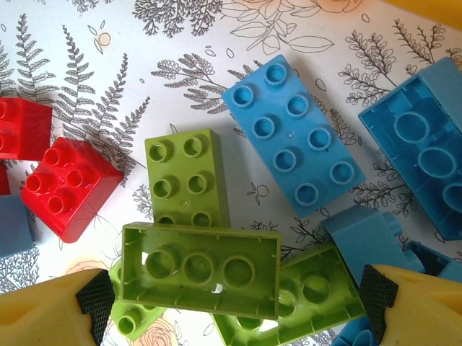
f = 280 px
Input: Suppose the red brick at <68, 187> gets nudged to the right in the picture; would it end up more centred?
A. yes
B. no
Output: A
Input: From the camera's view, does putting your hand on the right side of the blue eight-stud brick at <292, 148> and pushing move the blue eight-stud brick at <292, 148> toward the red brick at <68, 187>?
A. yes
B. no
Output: A
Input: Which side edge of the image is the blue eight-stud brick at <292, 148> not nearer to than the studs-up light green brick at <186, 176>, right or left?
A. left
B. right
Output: A
